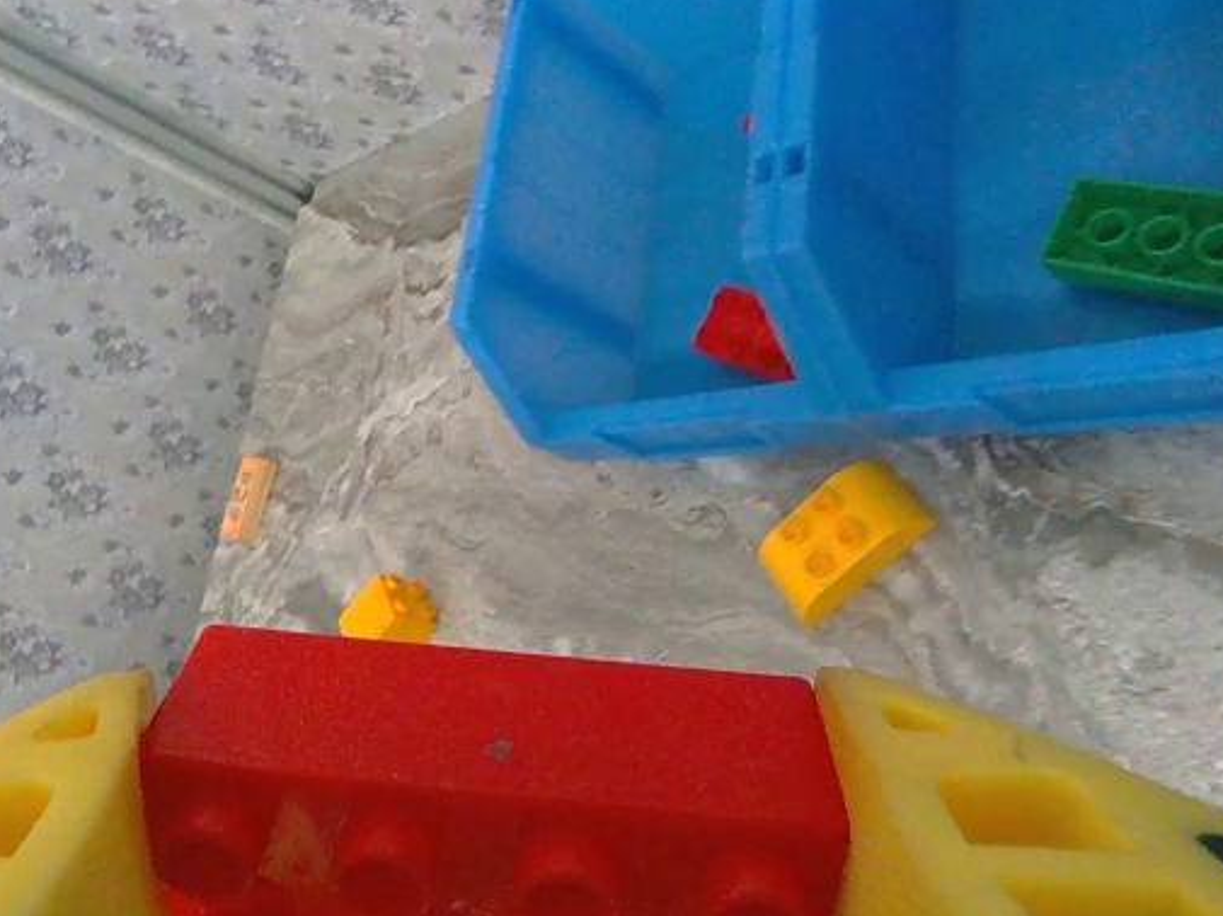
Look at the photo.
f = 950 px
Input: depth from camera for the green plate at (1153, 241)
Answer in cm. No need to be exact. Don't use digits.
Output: thirty centimetres
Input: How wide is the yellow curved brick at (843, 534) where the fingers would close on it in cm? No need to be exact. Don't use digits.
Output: four centimetres
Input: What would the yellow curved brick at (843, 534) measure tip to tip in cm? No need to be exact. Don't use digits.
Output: six centimetres
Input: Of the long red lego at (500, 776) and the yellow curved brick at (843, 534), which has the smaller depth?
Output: the long red lego
